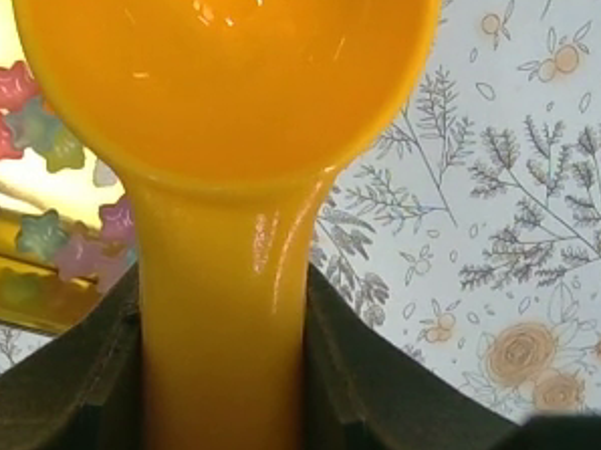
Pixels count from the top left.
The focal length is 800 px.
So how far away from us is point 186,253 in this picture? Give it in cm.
9.6 cm
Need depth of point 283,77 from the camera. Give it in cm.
9.7 cm
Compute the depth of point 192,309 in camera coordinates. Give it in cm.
9.8 cm
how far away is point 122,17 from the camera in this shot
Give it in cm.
9.5 cm
